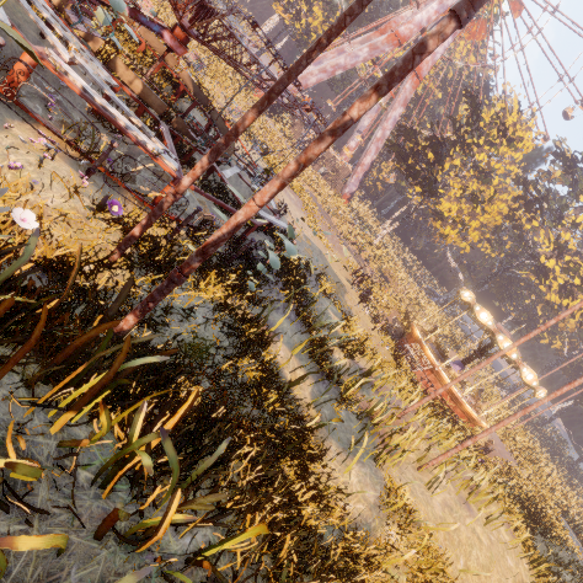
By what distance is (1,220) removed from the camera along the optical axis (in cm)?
571

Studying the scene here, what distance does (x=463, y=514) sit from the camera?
10.8 metres

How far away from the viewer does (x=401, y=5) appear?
73836 millimetres

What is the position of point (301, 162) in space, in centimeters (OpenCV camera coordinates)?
(13, -135, 437)

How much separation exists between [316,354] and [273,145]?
28026 millimetres

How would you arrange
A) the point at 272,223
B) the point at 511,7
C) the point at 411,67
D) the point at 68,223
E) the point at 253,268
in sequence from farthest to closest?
the point at 511,7
the point at 272,223
the point at 253,268
the point at 68,223
the point at 411,67

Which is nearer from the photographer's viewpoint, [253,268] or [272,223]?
[253,268]

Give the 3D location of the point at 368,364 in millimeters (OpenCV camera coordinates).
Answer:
(3219, 3077, 15855)

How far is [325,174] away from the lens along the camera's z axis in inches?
2184

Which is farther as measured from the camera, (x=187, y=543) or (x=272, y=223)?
(x=272, y=223)

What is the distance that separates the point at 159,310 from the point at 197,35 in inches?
374

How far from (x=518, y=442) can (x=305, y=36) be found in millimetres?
51308

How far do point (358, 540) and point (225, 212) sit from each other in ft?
35.1

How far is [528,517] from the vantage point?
1694 centimetres

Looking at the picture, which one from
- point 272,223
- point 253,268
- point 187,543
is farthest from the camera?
point 272,223

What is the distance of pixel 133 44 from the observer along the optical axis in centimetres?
1596

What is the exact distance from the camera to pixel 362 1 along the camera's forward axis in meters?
5.43

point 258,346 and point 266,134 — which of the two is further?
point 266,134

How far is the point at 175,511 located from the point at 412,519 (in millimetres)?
7844

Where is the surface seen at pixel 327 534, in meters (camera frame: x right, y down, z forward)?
(0.71, 4.68, 7.10)

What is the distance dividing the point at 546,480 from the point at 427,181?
27.4m

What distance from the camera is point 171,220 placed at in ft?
31.7

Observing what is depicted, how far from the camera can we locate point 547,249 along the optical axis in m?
45.2
